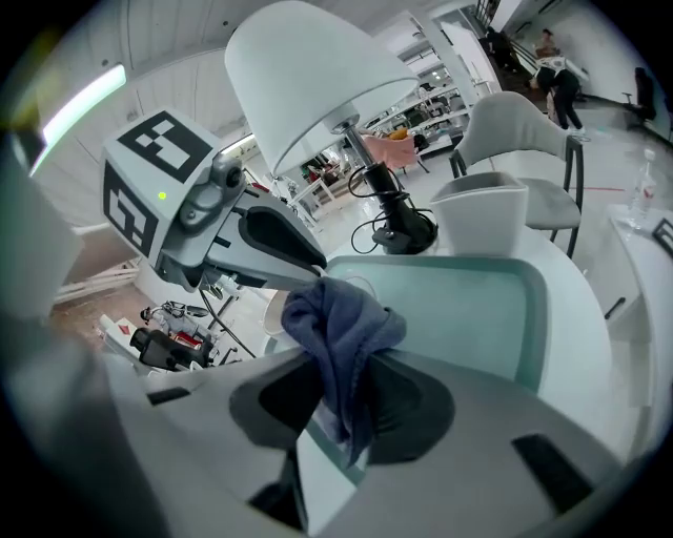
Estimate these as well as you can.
the dark blue cloth near column 343, row 326 depth estimate: 0.096 m
3D distance between the spot at pixel column 301, row 331 and the dark blue cloth near column 343, row 326: 0.027 m
nearest pick (the spot at pixel column 301, row 331, the spot at pixel column 395, row 294): the spot at pixel column 301, row 331
